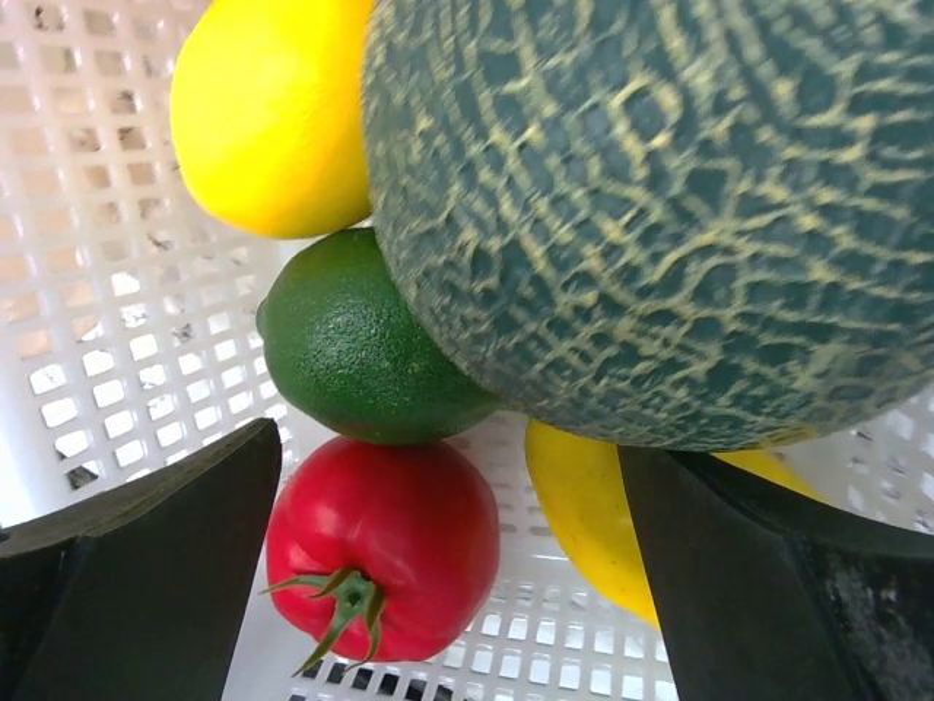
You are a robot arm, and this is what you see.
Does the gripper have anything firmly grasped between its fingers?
No, nothing appears to be grasped
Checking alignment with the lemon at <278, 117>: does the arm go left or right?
Left
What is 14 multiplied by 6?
84
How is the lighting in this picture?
Bright, with some washed-out areas
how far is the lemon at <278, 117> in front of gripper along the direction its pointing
4.3 cm
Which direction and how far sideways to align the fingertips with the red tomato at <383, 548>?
1.9 cm to the left
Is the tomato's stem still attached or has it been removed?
The green stem is still attached to the tomato.
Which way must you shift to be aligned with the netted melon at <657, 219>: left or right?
Right
